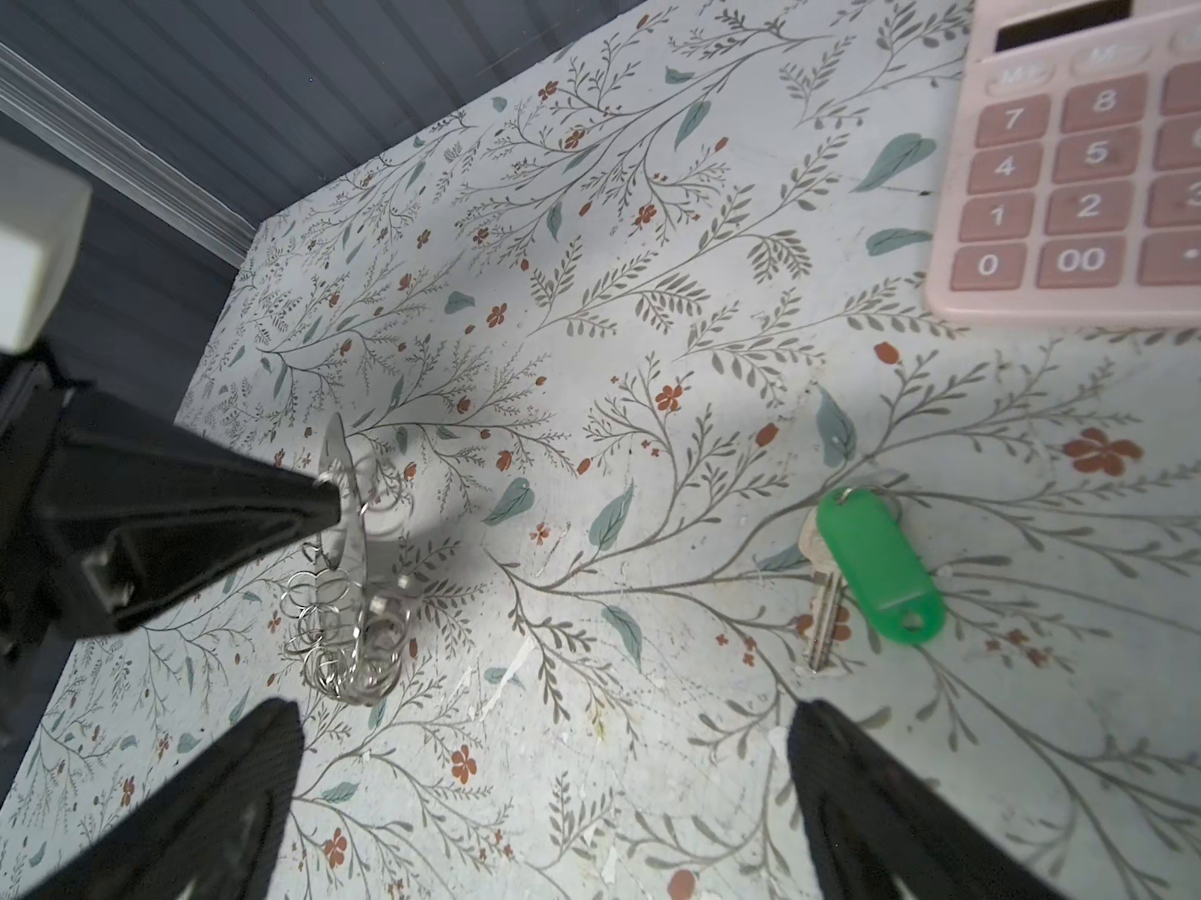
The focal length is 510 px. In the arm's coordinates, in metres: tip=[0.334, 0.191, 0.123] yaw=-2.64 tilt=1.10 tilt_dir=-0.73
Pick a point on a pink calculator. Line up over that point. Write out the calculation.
Pink calculator: pixel (1115, 214)
Going straight down, the gripper lands at: (716, 736)
Offset right in the picture ≈ 0.150 m
Offset up in the picture ≈ 0.125 m
Picture right, in the arm's axes = (cos(yaw), sin(yaw)) = (cos(-2.64), sin(-2.64)) = (-0.877, -0.481)
Picture up, in the arm's axes = (-sin(yaw), cos(yaw)) = (0.481, -0.877)
Move = offset right × picture right + offset up × picture up = 0.150 × (-0.877, -0.481) + 0.125 × (0.481, -0.877) = (-0.071, -0.182) m
New position = tip + move = (0.334, 0.191) + (-0.071, -0.182) = (0.263, 0.009) m
Distance to move = √((-0.071)² + (-0.182)²) = 0.195 m
Lined up before moving (within 0.02 m)? 0.195 ≥ 0.02, so no
